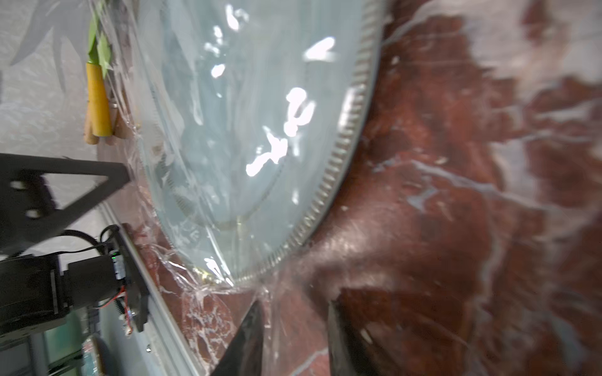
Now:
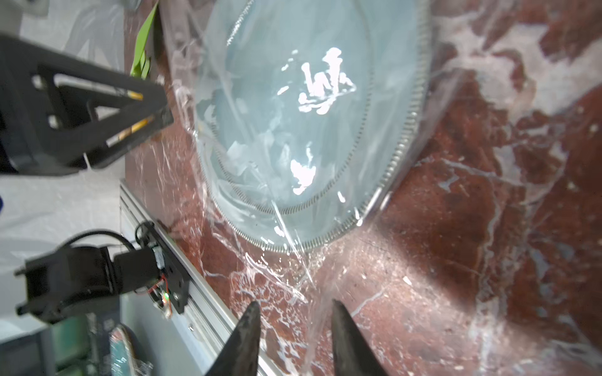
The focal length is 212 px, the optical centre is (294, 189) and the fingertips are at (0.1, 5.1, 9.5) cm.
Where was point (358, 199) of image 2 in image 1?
[297, 213]
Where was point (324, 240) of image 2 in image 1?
[266, 268]
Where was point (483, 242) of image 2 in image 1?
[474, 295]
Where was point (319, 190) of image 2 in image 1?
[254, 201]
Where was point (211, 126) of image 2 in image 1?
[154, 125]
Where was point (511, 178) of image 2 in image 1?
[522, 195]
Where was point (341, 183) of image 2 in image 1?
[277, 193]
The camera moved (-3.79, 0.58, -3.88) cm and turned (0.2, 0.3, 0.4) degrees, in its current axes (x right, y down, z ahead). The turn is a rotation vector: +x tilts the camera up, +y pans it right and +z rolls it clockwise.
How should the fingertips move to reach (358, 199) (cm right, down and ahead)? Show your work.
In image 1: (297, 213)
Lens distortion: small
Without the rotation = (297, 213) rotated by (-0.2, -0.3, -0.4) degrees = (296, 214)
Disparity in x = 296 - 358 = -62 px
Pixels from centre = 296 - 294 = 2 px
Depth = (focal length · move right - pixels from centre · move ahead) / disparity = (212 · (-3.79) - 2 · (-3.88)) / (-62) = (-803.48 - (-7.76)) / (-62) = -795.72 / (-62) = 12.8 cm
Right of the camera = (x - centre x) · depth / focal length = (358 - 294) · 12.8 / 212 = 3.9 cm
Down from the camera = (y - centre y) · depth / focal length = (199 - 189) · 12.8 / 212 = 0.6 cm
From the fingertips = (right, down, depth) - fingertips = (3.9, 0.6, 12.8) - (0.1, 5.1, 9.5) = (3.8, -4.5, 3.3) cm
Is that point where the fingertips would close? no
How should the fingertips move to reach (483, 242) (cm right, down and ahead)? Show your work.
In image 1: (474, 295)
Lens distortion: small
Without the rotation = (474, 295) rotated by (-0.2, -0.3, -0.4) degrees = (473, 294)
Disparity in y = 294 - 242 = 52 px
Pixels from centre = 294 - 189 = 105 px
Depth = (focal length · move down - pixels from centre · move ahead) / disparity = (212 · 0.58 - 105 · (-3.88)) / 52 = (122.96 - (-407.4)) / 52 = 530.36 / 52 = 10.2 cm
Right of the camera ≈ 9.2 cm
Down from the camera ≈ 2.4 cm
From the fingertips = (right, down, depth) - fingertips = (9.2, 2.4, 10.2) - (0.1, 5.1, 9.5) = (9.1, -2.7, 0.7) cm
Is that point where the fingertips would close? no
